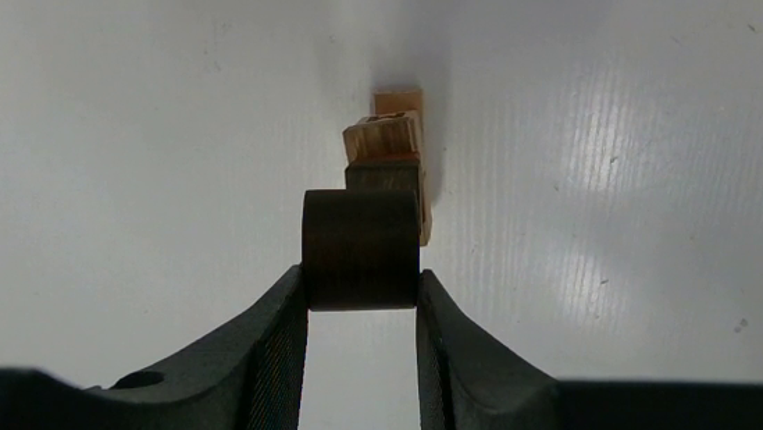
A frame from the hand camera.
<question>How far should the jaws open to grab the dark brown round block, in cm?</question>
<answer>3.2</answer>
